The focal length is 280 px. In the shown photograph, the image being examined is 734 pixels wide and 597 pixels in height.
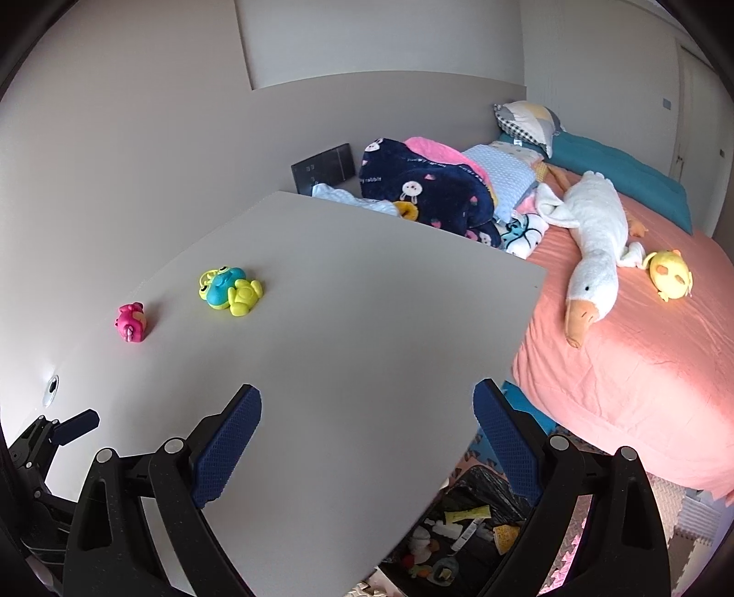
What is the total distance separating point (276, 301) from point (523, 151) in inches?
57.13

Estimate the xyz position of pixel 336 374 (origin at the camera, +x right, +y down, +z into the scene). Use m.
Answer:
(-0.023, 0.050, 0.213)

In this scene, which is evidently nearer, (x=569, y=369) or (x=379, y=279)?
(x=379, y=279)

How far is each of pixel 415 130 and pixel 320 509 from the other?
940mm

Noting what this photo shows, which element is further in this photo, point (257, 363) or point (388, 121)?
point (388, 121)

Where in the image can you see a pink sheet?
(642, 358)

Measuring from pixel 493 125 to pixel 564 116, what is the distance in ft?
4.075

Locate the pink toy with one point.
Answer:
[130,322]

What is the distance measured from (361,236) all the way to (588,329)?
58.8 cm

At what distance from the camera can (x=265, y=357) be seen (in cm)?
23.2

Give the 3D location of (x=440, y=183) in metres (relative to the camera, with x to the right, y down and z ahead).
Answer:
(0.138, -0.236, 0.480)

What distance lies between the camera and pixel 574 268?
24.70 inches

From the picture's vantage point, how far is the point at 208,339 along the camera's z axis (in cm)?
25.4

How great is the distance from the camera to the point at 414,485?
149mm

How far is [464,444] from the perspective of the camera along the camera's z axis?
0.163 m

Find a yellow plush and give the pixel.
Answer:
(670,273)

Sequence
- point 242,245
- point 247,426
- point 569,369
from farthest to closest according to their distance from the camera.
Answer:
point 569,369 → point 242,245 → point 247,426

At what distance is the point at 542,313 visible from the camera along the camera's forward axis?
1.938 ft

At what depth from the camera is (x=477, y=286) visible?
260 millimetres

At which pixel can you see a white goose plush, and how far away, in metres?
(592,257), 0.542 metres

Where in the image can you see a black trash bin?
(464,533)

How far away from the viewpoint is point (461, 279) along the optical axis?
10.55 inches
